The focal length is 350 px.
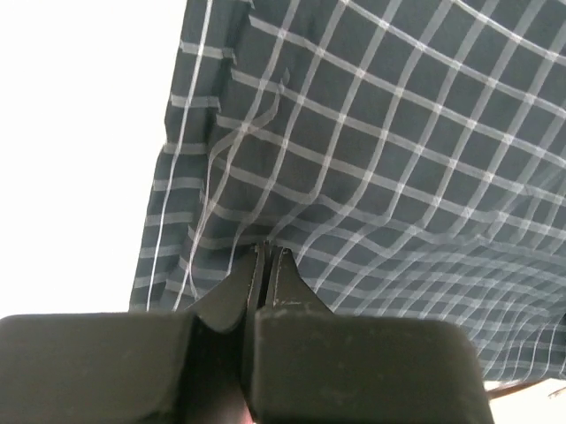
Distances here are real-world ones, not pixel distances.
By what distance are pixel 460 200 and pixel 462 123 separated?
3.5cm

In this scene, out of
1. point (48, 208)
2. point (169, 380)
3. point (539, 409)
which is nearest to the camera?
point (169, 380)

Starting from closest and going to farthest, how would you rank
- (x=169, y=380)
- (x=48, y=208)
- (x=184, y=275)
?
(x=169, y=380)
(x=48, y=208)
(x=184, y=275)

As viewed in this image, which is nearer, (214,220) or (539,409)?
(214,220)

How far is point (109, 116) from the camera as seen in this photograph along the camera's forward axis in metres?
0.12

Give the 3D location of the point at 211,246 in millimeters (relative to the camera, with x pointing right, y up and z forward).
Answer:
(-30, -13, 145)

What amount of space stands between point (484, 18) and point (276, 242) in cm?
11.7

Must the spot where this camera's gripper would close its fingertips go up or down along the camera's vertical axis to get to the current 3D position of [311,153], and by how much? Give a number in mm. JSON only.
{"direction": "up", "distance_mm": 41}

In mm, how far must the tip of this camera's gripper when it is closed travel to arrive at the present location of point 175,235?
40

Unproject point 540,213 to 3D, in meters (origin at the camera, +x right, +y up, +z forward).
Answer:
(0.130, 0.001, 0.174)

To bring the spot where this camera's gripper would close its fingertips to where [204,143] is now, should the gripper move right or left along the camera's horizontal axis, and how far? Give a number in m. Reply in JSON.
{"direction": "left", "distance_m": 0.023}

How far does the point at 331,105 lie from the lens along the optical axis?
0.13m

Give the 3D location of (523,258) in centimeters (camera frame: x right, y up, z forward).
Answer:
(13.4, -2.4, 19.1)

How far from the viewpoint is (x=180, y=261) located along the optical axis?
153 millimetres

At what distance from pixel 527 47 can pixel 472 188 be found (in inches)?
2.32

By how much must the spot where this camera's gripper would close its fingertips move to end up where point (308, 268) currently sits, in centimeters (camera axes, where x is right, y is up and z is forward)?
(1.8, -0.9, 1.6)

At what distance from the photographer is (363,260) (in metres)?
0.17

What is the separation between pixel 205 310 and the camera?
0.261 feet

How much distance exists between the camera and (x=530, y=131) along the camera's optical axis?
15.0 centimetres

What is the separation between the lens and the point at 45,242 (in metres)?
0.14

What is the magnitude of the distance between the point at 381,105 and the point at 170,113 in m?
0.08

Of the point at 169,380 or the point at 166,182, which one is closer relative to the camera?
the point at 169,380

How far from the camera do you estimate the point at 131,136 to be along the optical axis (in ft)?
0.40

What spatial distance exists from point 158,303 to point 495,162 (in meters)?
0.17

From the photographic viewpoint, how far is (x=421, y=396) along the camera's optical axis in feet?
0.10

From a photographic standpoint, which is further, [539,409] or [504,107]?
[539,409]
